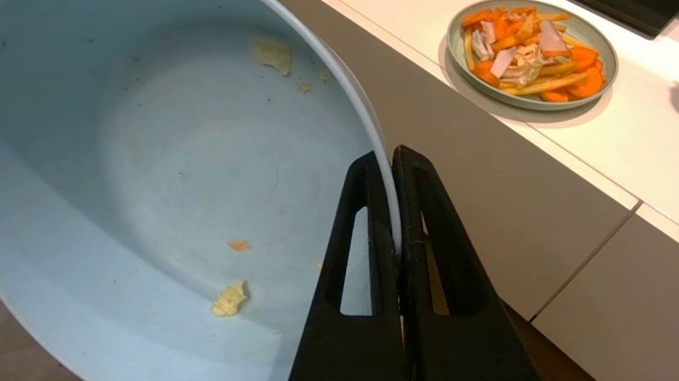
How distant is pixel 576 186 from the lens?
493 millimetres

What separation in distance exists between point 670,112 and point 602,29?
15.3 cm

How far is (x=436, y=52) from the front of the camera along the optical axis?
58.8 centimetres

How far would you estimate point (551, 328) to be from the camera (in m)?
0.67

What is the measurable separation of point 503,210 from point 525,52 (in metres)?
0.19

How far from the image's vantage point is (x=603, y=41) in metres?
0.56

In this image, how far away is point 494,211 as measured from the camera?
2.031 feet

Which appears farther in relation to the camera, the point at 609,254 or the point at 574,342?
the point at 574,342

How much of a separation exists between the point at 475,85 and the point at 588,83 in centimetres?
12.1

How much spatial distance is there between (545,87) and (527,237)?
18.9 cm

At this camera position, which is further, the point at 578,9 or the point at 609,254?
the point at 578,9

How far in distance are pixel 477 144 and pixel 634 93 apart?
0.19 meters

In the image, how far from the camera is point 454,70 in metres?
0.57

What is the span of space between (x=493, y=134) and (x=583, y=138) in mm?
94

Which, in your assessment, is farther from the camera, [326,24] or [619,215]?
[326,24]

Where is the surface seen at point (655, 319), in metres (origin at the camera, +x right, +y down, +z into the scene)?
(0.343, 0.141, 0.512)

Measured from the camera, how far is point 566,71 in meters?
0.51

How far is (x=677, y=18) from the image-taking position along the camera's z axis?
2.117 feet

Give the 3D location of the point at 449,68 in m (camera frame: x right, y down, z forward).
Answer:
(0.131, -0.146, 0.571)

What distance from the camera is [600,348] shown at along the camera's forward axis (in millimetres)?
607

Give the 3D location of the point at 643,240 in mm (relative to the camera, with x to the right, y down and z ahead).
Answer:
(301, 49, 467)
